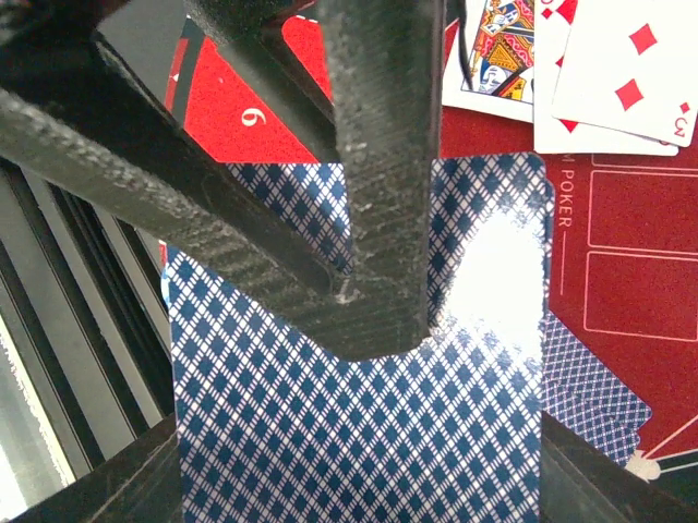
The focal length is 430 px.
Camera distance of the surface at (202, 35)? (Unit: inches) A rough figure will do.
9
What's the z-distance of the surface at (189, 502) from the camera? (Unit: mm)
73
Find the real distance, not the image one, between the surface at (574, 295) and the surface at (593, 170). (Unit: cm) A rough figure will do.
6
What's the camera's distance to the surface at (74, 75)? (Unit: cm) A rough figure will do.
5
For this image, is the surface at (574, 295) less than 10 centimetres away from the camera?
no
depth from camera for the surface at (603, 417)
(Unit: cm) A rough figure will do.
18
